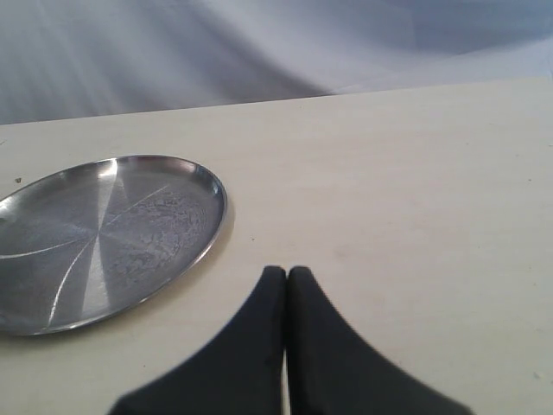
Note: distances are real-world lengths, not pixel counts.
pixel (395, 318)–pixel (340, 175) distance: 19.0cm
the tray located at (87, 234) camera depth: 40.1cm
